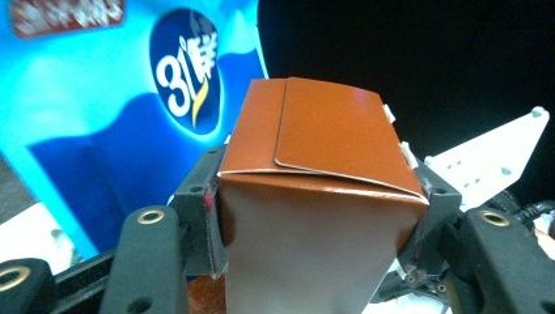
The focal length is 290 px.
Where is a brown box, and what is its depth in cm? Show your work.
Location: (325, 203)
Edges: (221, 196), (423, 196)
Size in the image = 423 - 221 = 202 px
Actual size ≈ 5.3 cm
Depth = focal length × actual size / size in the image = 290 × 5.3 / 202 = 7.6 cm
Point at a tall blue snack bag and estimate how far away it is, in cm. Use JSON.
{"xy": [130, 72], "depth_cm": 10.9}
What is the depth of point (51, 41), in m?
0.081
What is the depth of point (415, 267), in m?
0.083
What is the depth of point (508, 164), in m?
0.185
